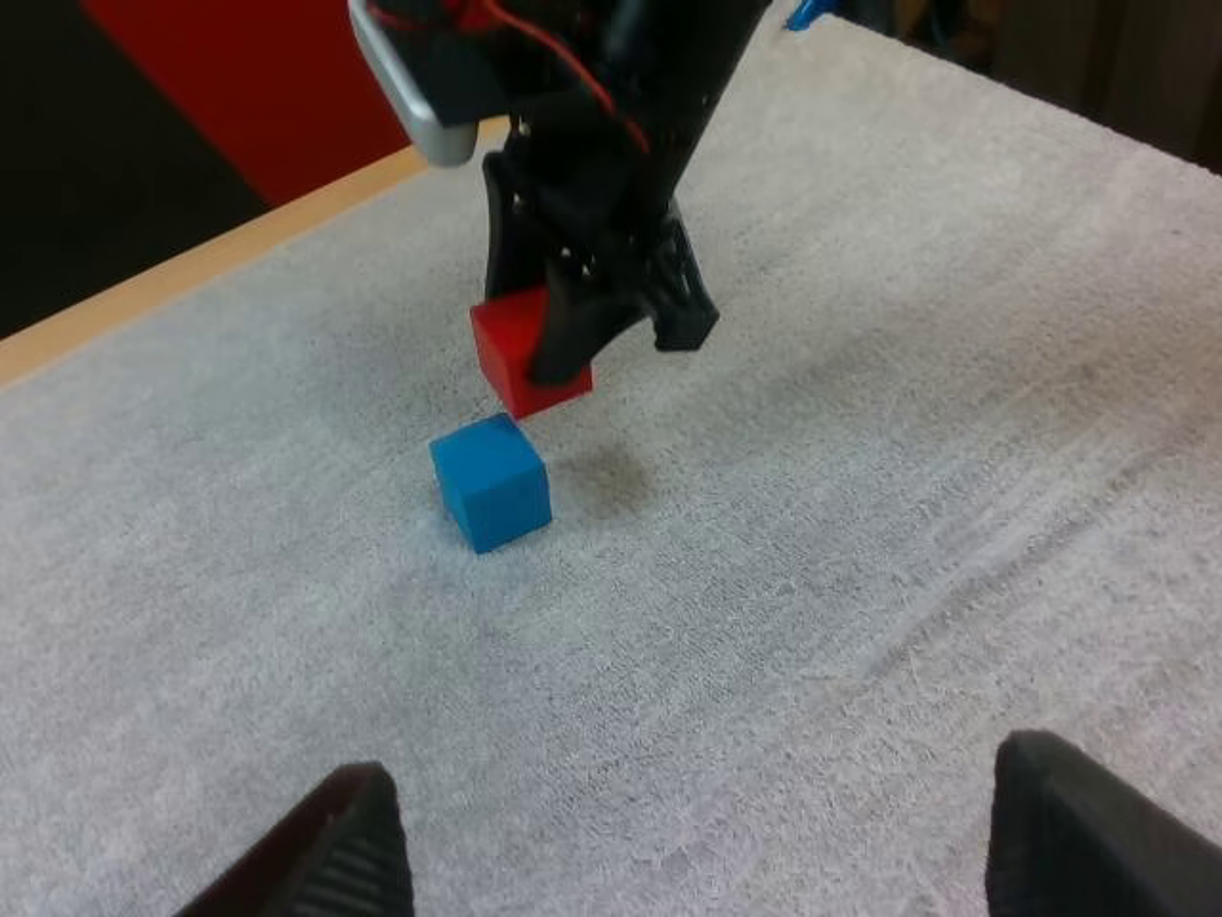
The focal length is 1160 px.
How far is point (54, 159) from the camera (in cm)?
86.9
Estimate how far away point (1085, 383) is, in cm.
55.1
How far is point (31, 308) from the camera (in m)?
0.92
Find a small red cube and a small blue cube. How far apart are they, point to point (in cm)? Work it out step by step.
Small red cube: pixel (506, 323), depth ≈ 46.6 cm
Small blue cube: pixel (489, 469), depth ≈ 48.5 cm
Difference in the image plane ≈ 5.9 cm
Depth difference = 48.5 − 46.6 = 1.9 cm
Straight-line distance = √(difference in the image plane² + depth difference²) = √(5.9² + 1.9²) = 6.2 cm
